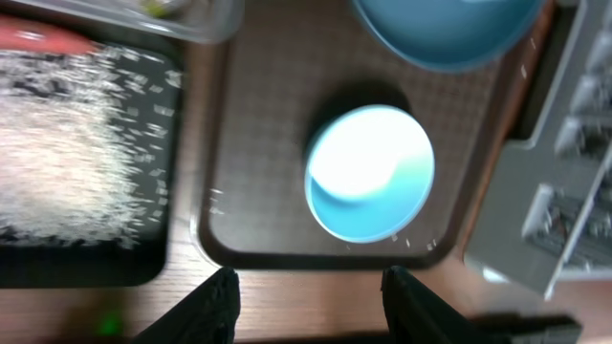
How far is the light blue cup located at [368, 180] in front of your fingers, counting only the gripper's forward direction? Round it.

The light blue cup located at [368, 180] is 0.21 m ahead.

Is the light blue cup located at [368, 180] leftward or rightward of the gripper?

The light blue cup located at [368, 180]? right.

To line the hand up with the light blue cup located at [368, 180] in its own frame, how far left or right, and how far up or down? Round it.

The sideways and vertical offset from the gripper's axis to the light blue cup located at [368, 180] is 0.06 m right and 0.07 m down.

